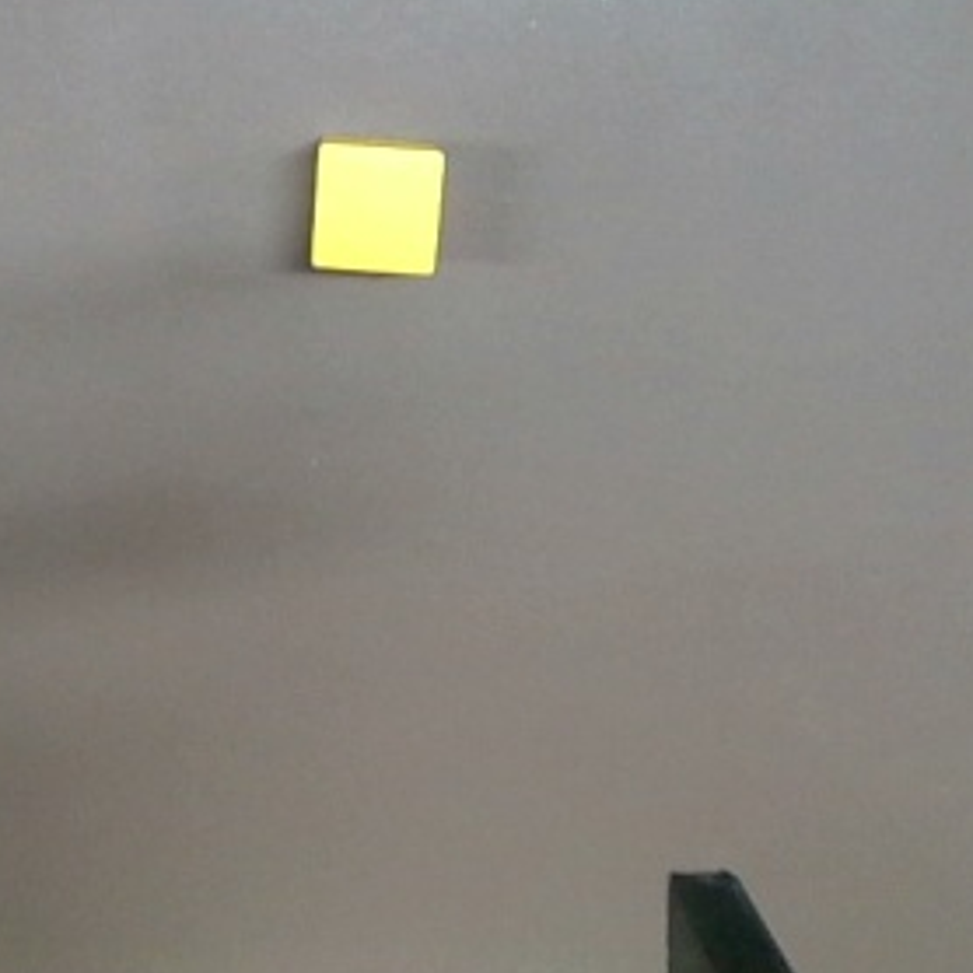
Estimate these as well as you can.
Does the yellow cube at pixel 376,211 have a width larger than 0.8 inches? Yes.
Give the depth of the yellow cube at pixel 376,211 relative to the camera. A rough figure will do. Approx. 54 centimetres.
